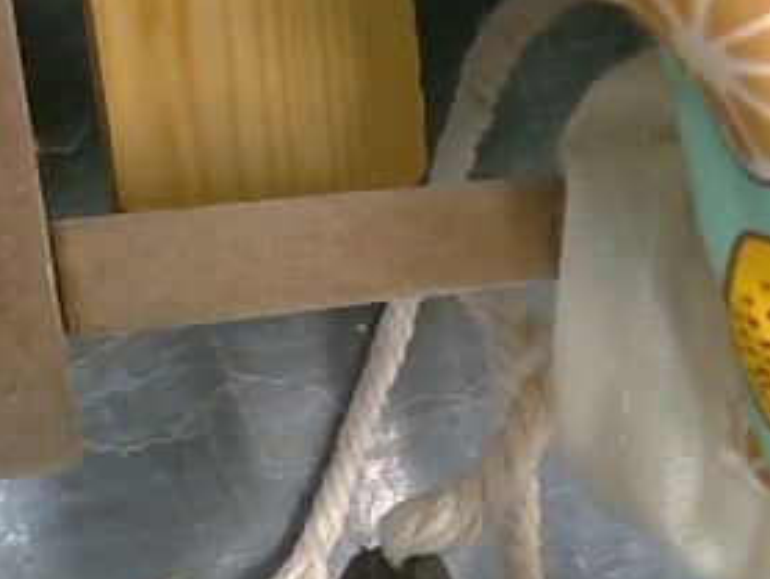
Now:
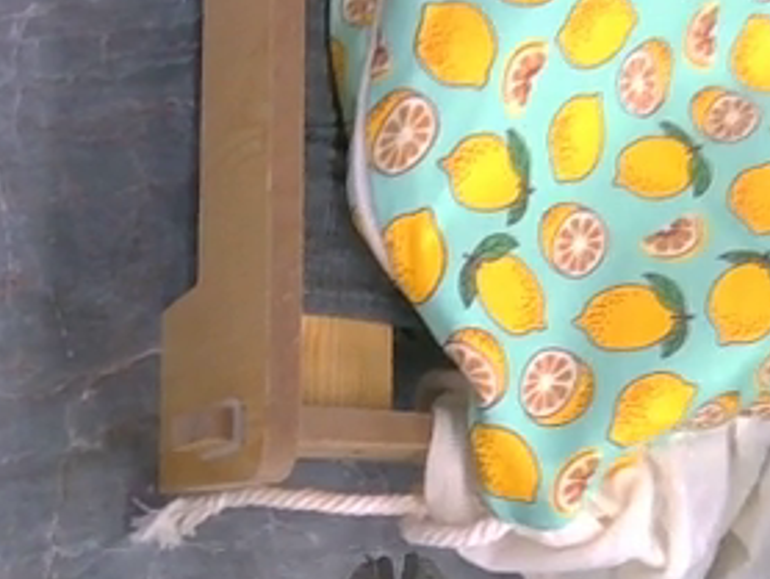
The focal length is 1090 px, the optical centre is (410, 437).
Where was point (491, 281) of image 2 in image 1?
out of view
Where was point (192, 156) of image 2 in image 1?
out of view
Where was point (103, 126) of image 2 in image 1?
out of view
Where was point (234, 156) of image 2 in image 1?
out of view
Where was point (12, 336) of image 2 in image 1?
out of view
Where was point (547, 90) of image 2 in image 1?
out of view
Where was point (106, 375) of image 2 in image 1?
out of view
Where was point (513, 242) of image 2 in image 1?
out of view
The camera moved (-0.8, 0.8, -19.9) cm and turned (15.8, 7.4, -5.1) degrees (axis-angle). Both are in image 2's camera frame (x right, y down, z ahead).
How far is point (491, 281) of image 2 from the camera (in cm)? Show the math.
Match in image 1: out of view, so can't triangulate
Depth by eye ~ 27.2 cm
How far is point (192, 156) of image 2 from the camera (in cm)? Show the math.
Match in image 1: out of view, so can't triangulate
Depth by eye ~ 37.7 cm
